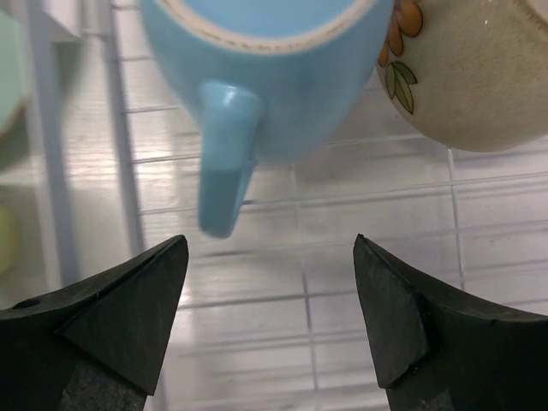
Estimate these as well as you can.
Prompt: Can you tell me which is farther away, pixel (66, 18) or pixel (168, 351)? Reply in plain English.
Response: Pixel (168, 351).

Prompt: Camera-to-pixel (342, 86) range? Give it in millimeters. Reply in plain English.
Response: I'd estimate 97 mm.

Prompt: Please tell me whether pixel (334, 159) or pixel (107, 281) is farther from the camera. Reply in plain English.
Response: Pixel (334, 159) is further away.

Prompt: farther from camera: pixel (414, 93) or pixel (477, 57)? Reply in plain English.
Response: Pixel (414, 93) is farther.

